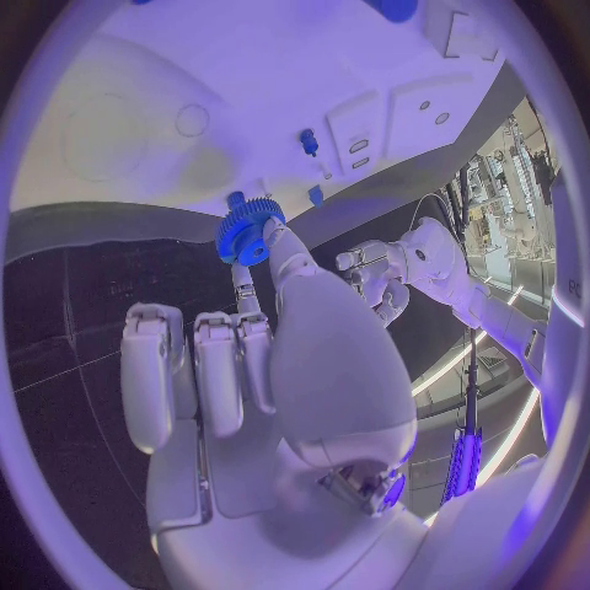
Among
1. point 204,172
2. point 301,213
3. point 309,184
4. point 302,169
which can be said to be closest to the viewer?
point 204,172

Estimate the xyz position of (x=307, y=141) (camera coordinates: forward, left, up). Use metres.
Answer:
(0.131, -0.017, 0.115)

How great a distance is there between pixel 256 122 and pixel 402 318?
1.173 m

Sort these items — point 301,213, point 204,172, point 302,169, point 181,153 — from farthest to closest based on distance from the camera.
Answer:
point 301,213 → point 302,169 → point 204,172 → point 181,153

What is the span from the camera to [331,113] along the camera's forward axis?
11.2cm

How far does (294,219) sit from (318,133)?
8.20 inches

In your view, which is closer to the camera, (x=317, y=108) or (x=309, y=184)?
(x=317, y=108)

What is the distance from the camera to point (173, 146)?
0.088 m

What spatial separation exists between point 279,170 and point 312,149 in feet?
0.171

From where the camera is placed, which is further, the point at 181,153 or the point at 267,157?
the point at 267,157

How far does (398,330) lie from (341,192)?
991mm

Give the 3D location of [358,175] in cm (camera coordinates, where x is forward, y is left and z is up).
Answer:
(22.9, -11.0, 15.4)

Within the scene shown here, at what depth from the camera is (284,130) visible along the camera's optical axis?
0.397 ft

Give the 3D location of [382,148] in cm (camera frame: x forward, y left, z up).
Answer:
(16.5, -12.2, 15.3)

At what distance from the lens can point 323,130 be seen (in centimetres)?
13.2

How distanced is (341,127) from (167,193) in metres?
0.176

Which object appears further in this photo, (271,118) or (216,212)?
(216,212)

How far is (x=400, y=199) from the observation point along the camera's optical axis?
430 mm

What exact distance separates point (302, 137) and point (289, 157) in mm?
30

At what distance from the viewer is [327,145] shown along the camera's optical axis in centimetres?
15.5

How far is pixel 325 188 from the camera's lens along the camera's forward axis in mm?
253

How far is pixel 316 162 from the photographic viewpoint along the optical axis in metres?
0.181

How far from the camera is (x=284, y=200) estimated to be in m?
0.250
